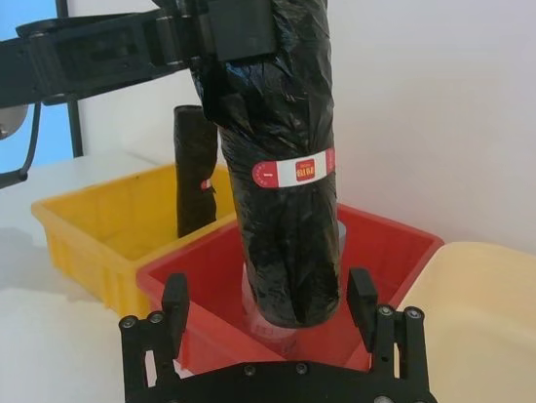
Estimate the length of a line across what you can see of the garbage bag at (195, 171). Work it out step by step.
Physical span ≈ 4.3 cm
Edges: (176, 171), (213, 171)
Span in pixels = 213 - 176 = 37 px
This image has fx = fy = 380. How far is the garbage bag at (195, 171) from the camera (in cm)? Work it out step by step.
Depth = focal length × physical span / span in pixels = 380 × 4.3 / 37 = 44.2 cm
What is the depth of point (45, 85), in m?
0.128
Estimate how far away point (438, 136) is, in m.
0.410
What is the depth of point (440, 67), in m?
0.388
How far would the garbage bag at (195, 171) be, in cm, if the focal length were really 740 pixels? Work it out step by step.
Depth = focal length × physical span / span in pixels = 740 × 4.3 / 37 = 86.0 cm
